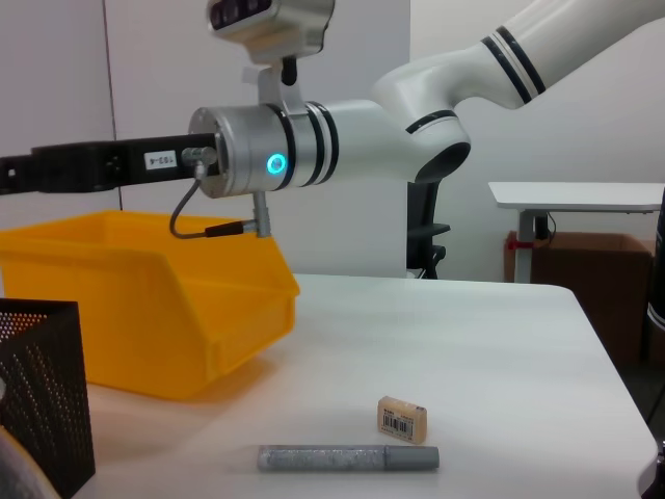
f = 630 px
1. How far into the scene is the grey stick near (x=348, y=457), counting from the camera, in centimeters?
Maybe 38.5 centimeters.
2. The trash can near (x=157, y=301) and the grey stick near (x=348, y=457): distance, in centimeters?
It's about 17.6 centimeters.
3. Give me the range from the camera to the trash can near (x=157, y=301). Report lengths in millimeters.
About 455 millimeters from the camera.
